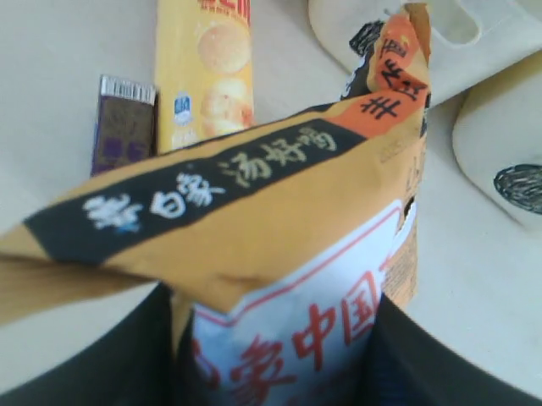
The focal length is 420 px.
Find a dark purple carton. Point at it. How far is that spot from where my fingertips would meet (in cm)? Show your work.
Where the fingertips would meet: at (267, 296), depth: about 12.0 cm
Dark purple carton: at (124, 123), depth: about 23.6 cm
Ahead = object depth - fingertip depth = 23.6 - 12.0 = 11.6 cm
Right of the fingertips: about -8.1 cm
Down from the fingertips: about -6.7 cm
Total distance = sqrt(ahead^2 + right^2 + down^2) = sqrt(11.6^2 + (-8.1)^2 + (-6.7)^2) = 15.7 cm
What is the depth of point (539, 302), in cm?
40.1
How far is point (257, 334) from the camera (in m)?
0.07
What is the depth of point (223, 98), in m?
0.25
